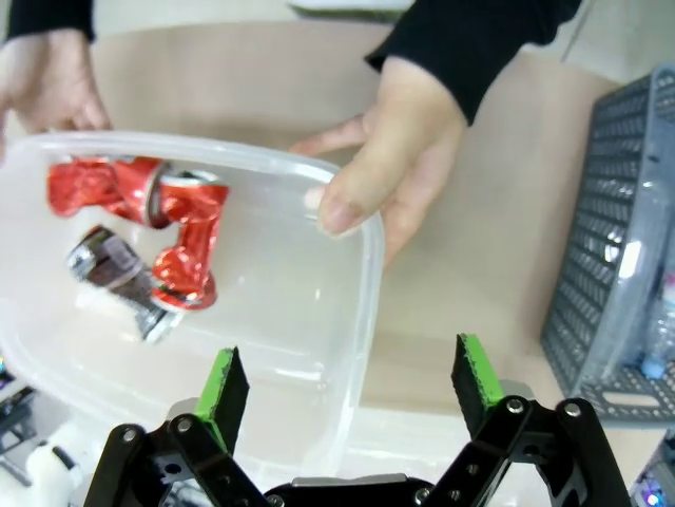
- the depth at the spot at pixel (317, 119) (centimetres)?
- Roughly 35.9cm.
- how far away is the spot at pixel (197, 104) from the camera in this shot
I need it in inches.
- Roughly 14.7in.
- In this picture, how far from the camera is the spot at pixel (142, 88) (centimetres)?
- Roughly 38.0cm.
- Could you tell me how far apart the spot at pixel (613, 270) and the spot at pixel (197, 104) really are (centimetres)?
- Roughly 42.7cm.
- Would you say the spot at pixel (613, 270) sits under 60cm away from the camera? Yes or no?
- Yes.
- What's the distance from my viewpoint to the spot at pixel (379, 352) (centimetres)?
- Roughly 41.0cm.
